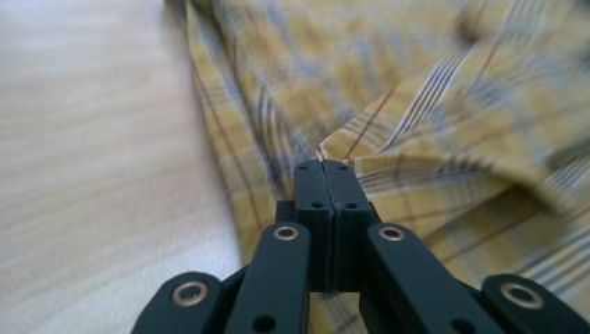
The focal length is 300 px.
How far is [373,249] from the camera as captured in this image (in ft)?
0.223

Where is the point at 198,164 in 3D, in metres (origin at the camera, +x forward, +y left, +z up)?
(0.140, 0.045, 0.001)

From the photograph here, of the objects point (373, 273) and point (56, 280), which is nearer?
point (373, 273)

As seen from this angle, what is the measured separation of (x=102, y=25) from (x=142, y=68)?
48 mm

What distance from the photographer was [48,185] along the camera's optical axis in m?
0.122

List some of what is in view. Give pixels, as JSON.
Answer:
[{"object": "shirt", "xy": [418, 139]}]

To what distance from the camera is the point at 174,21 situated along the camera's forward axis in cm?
20.2

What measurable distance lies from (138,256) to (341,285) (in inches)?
3.09

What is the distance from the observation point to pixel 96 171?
129 millimetres

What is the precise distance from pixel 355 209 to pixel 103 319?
9.1 centimetres

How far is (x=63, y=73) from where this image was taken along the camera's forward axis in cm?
15.8

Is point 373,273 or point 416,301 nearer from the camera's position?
point 416,301

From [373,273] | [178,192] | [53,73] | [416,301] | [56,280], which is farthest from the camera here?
[53,73]

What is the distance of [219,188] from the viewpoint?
0.127 meters

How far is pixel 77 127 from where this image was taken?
140 millimetres

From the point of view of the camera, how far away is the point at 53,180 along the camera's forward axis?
0.124 m

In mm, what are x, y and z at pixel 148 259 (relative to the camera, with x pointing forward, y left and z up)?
(113, 55, -35)
